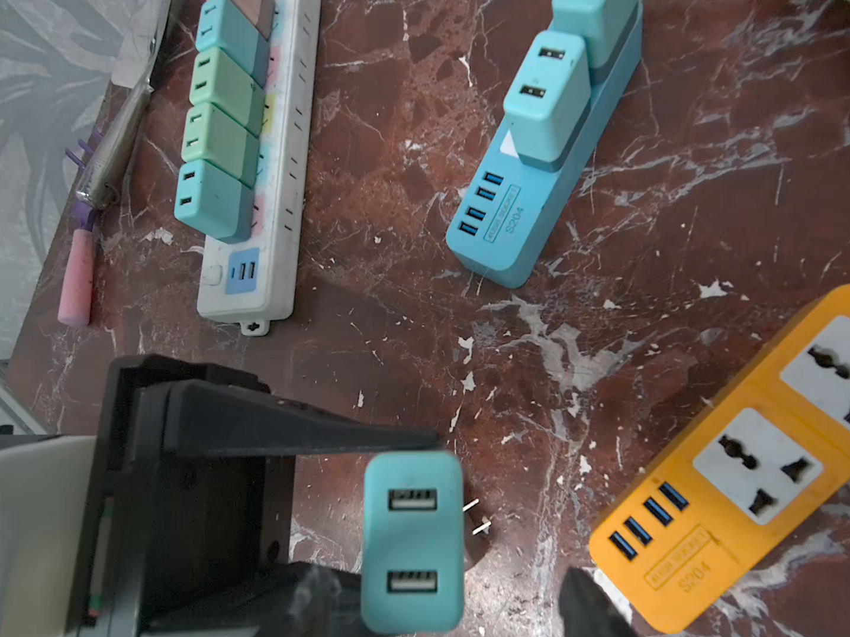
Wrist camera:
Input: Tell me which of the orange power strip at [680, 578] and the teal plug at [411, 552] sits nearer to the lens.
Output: the teal plug
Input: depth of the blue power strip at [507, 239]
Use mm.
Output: 231 millimeters
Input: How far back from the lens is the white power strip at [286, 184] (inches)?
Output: 12.7 inches
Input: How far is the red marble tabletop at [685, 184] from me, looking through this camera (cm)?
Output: 22.6 centimeters
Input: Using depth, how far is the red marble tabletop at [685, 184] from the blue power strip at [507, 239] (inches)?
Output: 4.1 inches
